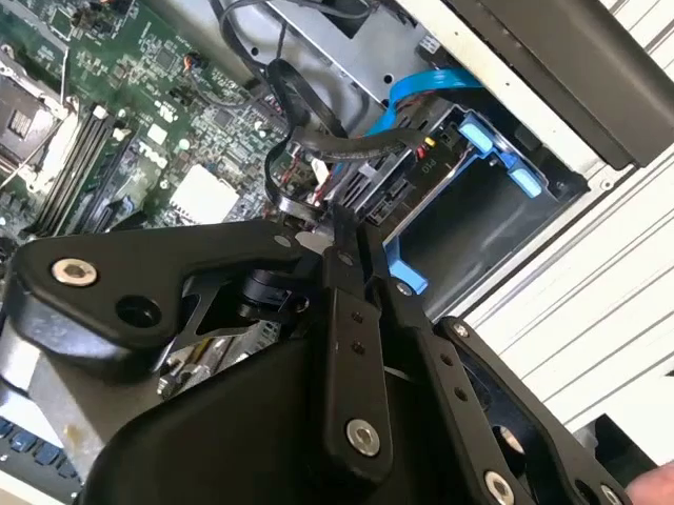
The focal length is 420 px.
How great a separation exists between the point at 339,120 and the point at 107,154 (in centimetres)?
18.7

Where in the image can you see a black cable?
[316,142]

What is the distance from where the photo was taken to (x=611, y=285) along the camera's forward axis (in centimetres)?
37.0

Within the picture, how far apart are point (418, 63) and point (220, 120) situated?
171 millimetres

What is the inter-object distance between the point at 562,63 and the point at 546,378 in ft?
1.156

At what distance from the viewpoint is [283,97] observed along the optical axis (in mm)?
311

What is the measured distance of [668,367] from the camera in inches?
15.70

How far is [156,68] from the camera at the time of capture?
320 mm

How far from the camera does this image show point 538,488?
0.282 feet

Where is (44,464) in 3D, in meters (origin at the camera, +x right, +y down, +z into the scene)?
(-0.238, 0.175, 0.338)

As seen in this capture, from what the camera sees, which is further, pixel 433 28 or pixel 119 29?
pixel 119 29

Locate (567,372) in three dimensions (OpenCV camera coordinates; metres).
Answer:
(0.232, 0.122, 0.414)

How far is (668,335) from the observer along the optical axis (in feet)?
1.258

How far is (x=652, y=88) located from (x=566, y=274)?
0.791 ft

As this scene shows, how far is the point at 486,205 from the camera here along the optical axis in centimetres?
26.2

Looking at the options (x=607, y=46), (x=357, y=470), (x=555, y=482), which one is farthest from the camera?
(x=607, y=46)

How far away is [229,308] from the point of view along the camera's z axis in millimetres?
107

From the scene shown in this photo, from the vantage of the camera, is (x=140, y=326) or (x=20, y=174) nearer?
(x=140, y=326)
